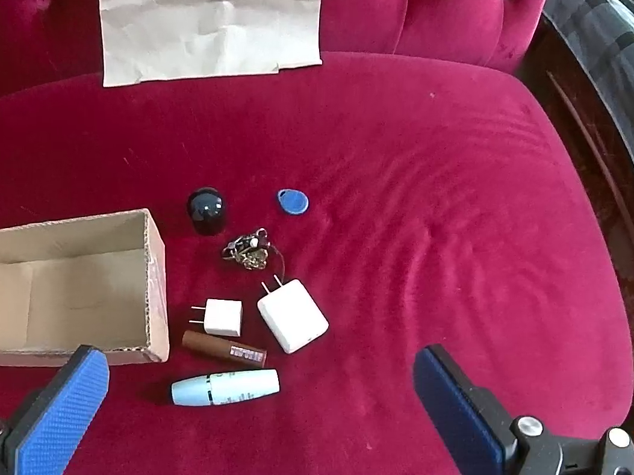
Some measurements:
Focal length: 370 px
Query: Locate the blue key fob and estimate the distance from the camera (cm).
Result: (292, 203), 37 centimeters
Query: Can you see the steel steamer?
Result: No
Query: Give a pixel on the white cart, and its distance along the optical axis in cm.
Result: White cart not visible
Query: Is there a light blue tube in this image?
Result: Yes
Query: Can the hand, opened 2 centimeters, get around the dark round cap?
Result: No
